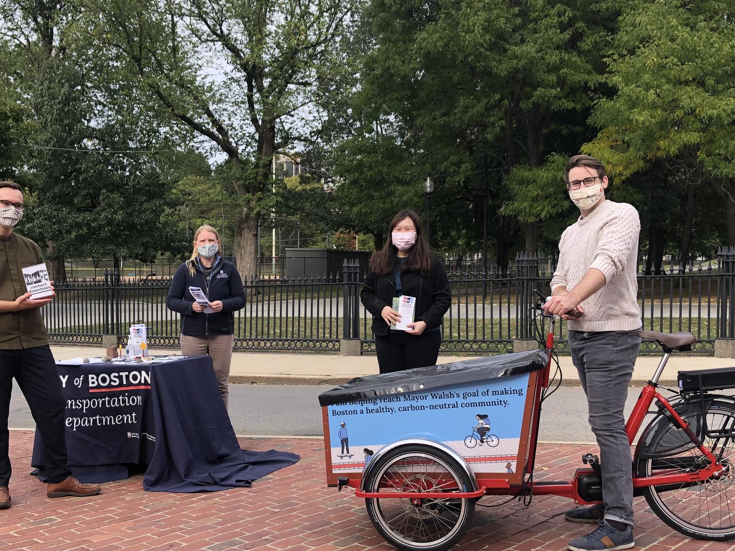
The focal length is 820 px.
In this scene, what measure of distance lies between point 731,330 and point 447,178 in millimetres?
22076

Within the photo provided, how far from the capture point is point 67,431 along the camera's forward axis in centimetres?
642

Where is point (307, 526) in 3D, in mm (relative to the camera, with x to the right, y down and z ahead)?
(-388, 1614, 5178)

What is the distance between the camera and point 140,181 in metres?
36.4

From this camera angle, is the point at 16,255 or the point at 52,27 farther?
the point at 52,27

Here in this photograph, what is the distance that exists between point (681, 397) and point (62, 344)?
16.3 meters

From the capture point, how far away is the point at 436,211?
41.6 metres

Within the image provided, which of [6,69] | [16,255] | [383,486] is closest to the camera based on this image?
[383,486]

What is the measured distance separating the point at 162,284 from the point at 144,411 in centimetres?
1235

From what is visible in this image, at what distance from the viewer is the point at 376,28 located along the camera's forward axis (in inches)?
1301

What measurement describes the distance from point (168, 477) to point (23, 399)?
6.02 m

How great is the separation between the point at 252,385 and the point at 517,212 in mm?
19968

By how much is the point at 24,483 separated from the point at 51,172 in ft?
103

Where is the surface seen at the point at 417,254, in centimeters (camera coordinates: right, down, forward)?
(35, -15, 591)

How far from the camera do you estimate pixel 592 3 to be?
2996 cm

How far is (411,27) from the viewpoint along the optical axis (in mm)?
32251

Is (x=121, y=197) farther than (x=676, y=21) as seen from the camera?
Yes

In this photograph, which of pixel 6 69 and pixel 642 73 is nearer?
pixel 642 73

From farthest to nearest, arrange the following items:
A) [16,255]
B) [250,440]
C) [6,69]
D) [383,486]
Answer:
[6,69]
[250,440]
[16,255]
[383,486]

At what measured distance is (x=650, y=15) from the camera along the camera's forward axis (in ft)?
84.9

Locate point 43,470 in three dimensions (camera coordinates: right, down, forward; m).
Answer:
(-2.61, 1.57, 6.39)

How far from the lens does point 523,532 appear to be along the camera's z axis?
5029mm

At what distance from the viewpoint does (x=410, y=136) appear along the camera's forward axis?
3825cm
